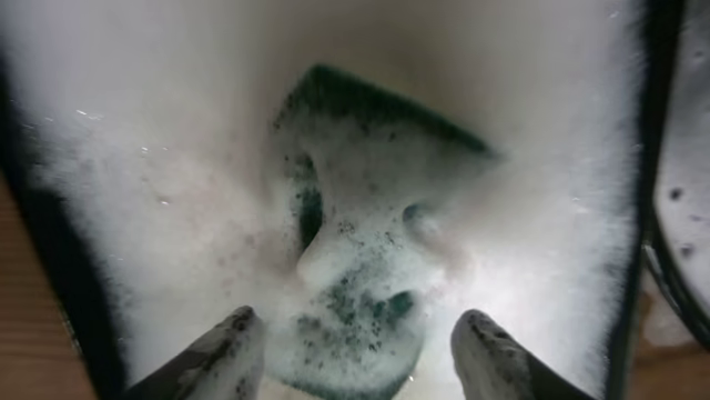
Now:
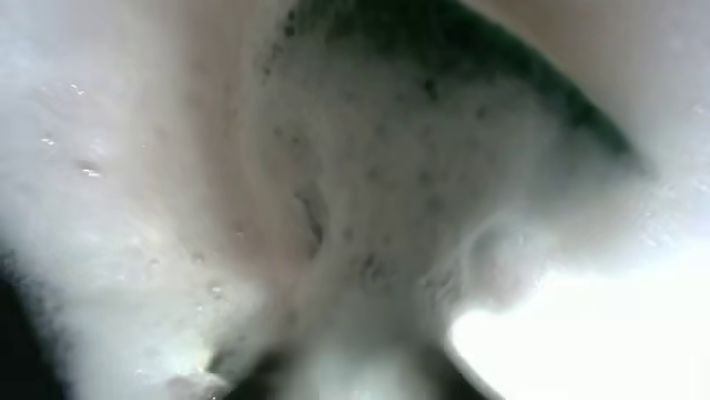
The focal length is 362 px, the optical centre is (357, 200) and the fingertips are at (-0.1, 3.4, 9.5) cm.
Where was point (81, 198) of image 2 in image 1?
[156, 221]
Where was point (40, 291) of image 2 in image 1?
[118, 291]
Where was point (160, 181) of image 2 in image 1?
[208, 211]
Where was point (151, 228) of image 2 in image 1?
[197, 243]
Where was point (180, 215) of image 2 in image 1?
[216, 234]
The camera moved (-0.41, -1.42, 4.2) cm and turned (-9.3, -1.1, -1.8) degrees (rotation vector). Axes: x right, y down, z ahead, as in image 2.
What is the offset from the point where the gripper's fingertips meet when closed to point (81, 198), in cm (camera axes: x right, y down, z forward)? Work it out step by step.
Match in image 1: (156, 221)
Lens distortion: small
With the camera's turn undone = (156, 221) rotated by (9.3, 1.1, 1.8) degrees = (164, 156)
Shift in x = 164 − 81 = 83 px
Pixels from centre = 164 − 357 = -193 px
Depth = (focal length × move right − pixels from centre × move ahead) ÷ shift = (362 × (-0.41) − (-193) × 4.2) ÷ 83 = (-148.42 − (-810.6)) ÷ 83 = 662.18 ÷ 83 = 8.0 cm
Right of the camera = (x − centre x) × depth ÷ focal length = (81 − 357) × 8.0 ÷ 362 = -6.1 cm
Down from the camera = (y − centre y) × depth ÷ focal length = (198 − 200) × 8.0 ÷ 362 = 0.0 cm
Offset = (right, down, depth) − fingertips = (-6.1, 0.0, 8.0) − (-0.1, 3.4, 9.5) = (-6.0, -3.4, -1.5) cm
If I closed now, would that point be between the fingertips? no
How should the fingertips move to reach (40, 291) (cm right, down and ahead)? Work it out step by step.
Match in image 1: (118, 291)
Lens distortion: small
With the camera's turn undone = (118, 291) rotated by (9.3, 1.1, 1.8) degrees = (132, 223)
Shift in x = 132 − 40 = 92 px
Pixels from centre = 132 − 357 = -225 px
Depth = (focal length × move right − pixels from centre × move ahead) ÷ shift = (362 × (-0.41) − (-225) × 4.2) ÷ 92 = (-148.42 − (-945)) ÷ 92 = 796.58 ÷ 92 = 8.7 cm
Right of the camera = (x − centre x) × depth ÷ focal length = (40 − 357) × 8.7 ÷ 362 = -7.6 cm
Down from the camera = (y − centre y) × depth ÷ focal length = (291 − 200) × 8.7 ÷ 362 = 2.2 cm
Offset = (right, down, depth) − fingertips = (-7.6, 2.2, 8.7) − (-0.1, 3.4, 9.5) = (-7.5, -1.2, -0.8) cm
If I closed now, would that point be between the fingertips? no
